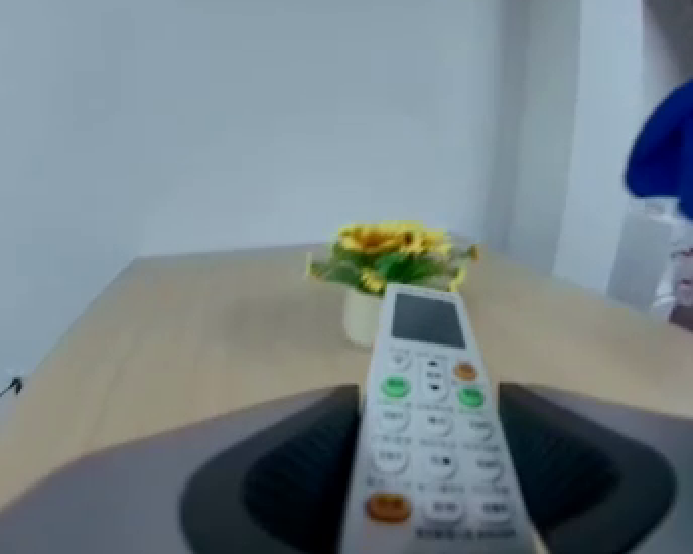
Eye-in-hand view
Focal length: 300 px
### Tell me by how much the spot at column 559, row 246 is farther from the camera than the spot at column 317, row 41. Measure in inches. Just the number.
7.2

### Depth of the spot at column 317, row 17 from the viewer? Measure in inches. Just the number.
25.1

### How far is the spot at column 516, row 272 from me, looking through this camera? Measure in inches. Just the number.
24.6

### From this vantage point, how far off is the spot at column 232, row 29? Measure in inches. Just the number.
23.9

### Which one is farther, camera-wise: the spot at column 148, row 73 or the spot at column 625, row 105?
spot at column 625, row 105

